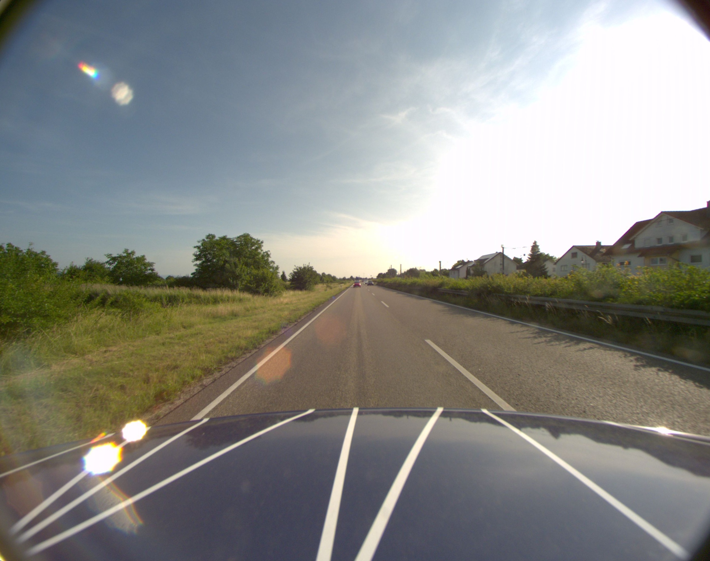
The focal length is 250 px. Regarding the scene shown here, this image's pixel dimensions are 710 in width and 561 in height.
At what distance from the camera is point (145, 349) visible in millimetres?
6824

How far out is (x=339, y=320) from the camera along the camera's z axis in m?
10.5

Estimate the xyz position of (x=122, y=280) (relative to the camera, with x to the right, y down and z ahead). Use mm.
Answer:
(-34913, -454, 37276)

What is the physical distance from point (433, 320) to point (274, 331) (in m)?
6.02

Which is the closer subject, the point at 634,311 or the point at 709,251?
the point at 634,311

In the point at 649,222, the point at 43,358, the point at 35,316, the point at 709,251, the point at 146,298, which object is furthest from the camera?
the point at 649,222

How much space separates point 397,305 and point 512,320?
728 centimetres

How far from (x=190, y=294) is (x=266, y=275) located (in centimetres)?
954

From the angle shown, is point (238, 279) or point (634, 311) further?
point (238, 279)

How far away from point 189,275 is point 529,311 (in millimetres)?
42082

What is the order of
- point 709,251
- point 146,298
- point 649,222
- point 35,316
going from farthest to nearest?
point 649,222, point 709,251, point 146,298, point 35,316

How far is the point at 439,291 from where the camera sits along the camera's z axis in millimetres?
19695

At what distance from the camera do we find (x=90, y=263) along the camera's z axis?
4759 cm

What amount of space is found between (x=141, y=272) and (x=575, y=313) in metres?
49.0

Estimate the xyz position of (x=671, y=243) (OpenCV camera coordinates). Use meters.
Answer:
(41.74, -5.32, 33.03)

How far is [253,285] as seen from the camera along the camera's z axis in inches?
1149

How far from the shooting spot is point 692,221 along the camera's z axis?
31202 mm

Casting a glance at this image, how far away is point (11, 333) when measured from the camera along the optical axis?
639 cm

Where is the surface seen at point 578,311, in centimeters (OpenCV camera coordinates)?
(650, 84, 729)

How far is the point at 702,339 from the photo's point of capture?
4712 mm

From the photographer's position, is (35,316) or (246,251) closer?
(35,316)

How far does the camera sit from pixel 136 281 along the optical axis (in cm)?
3603

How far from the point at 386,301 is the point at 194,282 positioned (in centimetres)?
3150
